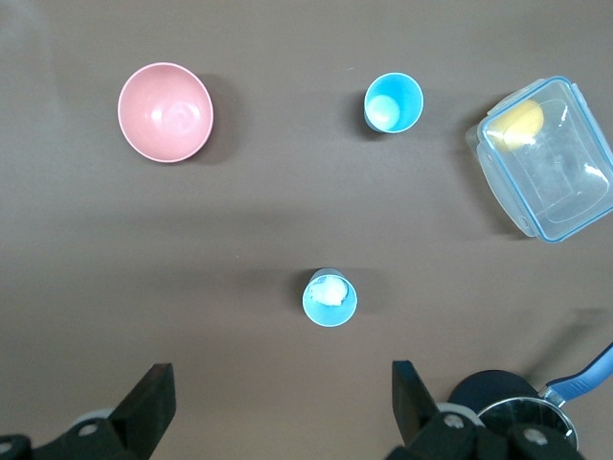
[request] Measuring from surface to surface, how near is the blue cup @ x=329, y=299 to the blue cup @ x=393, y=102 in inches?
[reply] 8.1
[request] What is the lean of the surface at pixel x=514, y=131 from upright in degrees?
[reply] 89
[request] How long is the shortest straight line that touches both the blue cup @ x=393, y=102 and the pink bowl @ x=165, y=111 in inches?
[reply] 8.6
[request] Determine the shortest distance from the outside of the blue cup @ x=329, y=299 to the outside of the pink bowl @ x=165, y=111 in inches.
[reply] 9.9
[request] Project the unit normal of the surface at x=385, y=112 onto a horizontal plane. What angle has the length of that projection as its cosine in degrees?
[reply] 84
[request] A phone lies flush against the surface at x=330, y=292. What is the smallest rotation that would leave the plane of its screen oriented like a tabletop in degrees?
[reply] 15
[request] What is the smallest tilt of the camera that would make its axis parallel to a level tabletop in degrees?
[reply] 81
